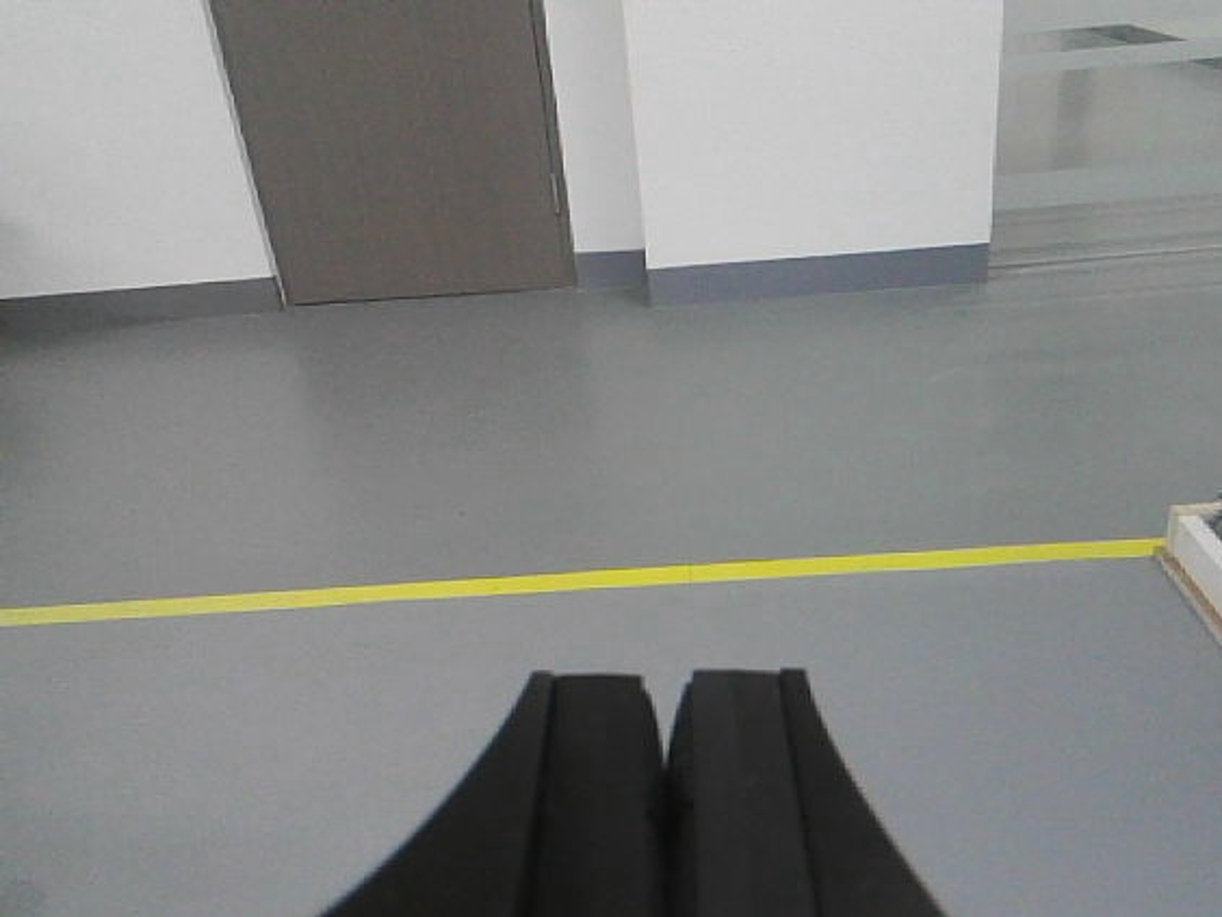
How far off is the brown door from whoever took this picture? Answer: Close to 302.6 centimetres.
